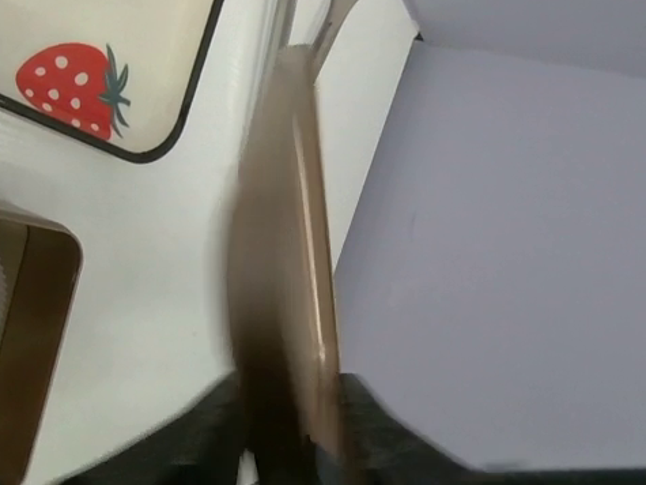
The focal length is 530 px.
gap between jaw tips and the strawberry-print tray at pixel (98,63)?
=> 30.0 cm
